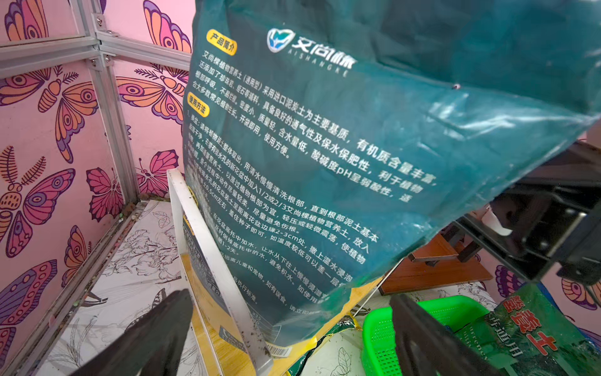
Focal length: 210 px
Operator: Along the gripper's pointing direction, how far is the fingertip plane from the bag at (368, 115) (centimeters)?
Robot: about 3.1 centimeters
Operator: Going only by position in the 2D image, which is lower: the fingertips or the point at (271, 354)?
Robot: the point at (271, 354)
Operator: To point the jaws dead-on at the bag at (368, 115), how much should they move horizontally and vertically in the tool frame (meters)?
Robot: right 0.033 meters, up 0.072 meters
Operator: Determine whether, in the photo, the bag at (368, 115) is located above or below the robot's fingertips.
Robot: above
